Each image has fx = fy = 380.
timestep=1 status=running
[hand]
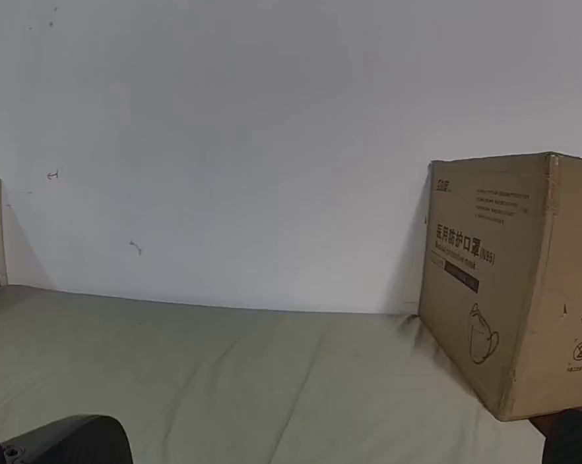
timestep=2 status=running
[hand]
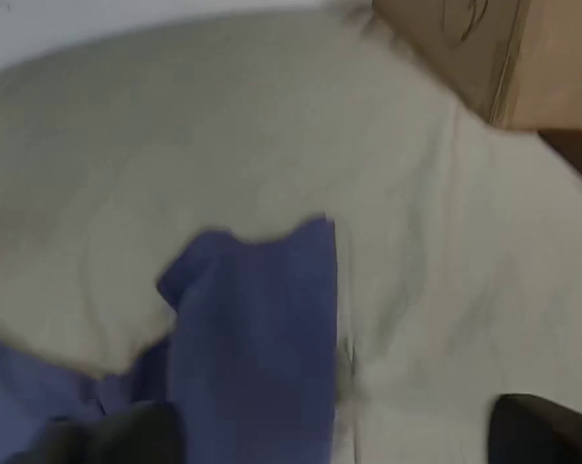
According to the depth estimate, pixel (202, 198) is 12.1 in from the camera.
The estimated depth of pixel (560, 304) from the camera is 8.3 in.
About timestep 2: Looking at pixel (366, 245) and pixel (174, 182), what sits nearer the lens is pixel (366, 245).
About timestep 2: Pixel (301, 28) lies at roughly 24.5 in from the camera.
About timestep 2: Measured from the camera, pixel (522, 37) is 11.4 in away.
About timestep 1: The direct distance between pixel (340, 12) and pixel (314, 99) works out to 11.7 in.
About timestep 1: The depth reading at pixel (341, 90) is 41.8 in.
